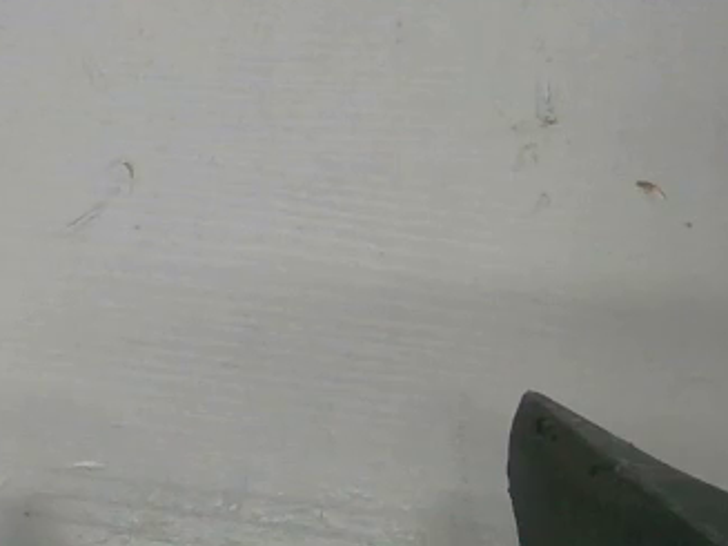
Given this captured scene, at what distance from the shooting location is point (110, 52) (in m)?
0.234

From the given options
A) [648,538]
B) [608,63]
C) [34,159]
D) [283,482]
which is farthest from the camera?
[608,63]

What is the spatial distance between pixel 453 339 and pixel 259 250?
0.046 meters

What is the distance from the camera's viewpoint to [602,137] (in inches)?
9.26

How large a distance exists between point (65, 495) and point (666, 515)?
0.123 metres

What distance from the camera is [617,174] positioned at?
0.756 ft

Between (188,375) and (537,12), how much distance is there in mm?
130

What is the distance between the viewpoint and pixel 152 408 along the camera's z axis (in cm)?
19.4

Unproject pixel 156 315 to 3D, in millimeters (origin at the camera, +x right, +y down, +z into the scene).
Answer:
(-45, 9, 203)

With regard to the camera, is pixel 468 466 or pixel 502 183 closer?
pixel 468 466

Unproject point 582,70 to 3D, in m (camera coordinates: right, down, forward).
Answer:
(0.052, -0.049, 0.244)

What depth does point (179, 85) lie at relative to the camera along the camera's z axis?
0.759 ft

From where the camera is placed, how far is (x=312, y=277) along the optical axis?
21.1 cm

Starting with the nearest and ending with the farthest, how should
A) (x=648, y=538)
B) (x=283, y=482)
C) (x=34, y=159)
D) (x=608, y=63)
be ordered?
(x=648, y=538), (x=283, y=482), (x=34, y=159), (x=608, y=63)

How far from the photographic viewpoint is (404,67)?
0.240m

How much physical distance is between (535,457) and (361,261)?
82 mm

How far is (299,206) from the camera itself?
0.219 metres

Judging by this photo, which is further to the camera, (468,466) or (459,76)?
(459,76)

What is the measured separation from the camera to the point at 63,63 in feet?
0.758

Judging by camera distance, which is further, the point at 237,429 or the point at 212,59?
the point at 212,59

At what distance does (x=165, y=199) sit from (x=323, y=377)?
5.5 centimetres

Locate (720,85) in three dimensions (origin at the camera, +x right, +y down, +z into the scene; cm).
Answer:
(8.5, -4.5, 24.5)

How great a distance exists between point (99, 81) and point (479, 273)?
102 millimetres
